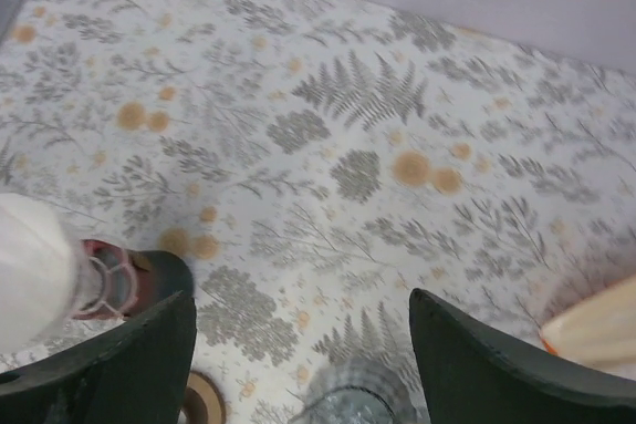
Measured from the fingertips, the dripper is 34.0 centimetres away.
